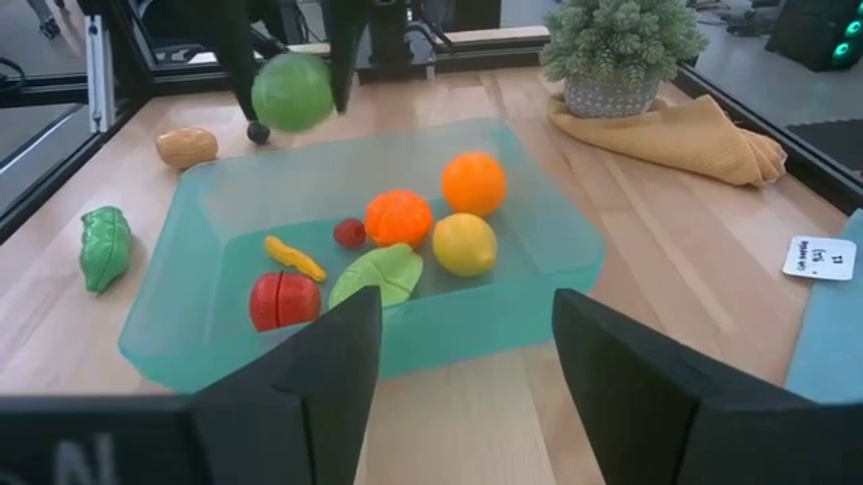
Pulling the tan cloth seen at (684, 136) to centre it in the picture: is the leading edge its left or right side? Left
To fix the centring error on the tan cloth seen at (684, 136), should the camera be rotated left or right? Right
